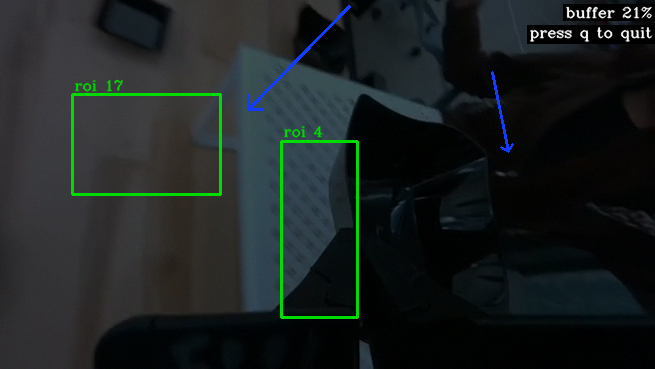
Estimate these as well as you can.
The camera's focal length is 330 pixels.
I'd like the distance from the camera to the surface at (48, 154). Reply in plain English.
The distance between the lens and the surface at (48, 154) is 27.4cm.

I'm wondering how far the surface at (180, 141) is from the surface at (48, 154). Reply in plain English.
Between the surface at (48, 154) and the surface at (180, 141), the distance is 10.7cm.

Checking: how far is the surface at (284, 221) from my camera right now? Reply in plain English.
The distance from the camera to the surface at (284, 221) is 21.6cm.

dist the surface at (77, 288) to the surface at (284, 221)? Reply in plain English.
The direct distance between the surface at (77, 288) and the surface at (284, 221) works out to 18.8cm.

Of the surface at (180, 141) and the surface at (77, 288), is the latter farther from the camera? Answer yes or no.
No

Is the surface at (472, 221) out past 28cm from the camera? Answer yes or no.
No

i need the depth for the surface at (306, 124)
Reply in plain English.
Relative to the camera, the surface at (306, 124) sits at a depth of 24.8cm.

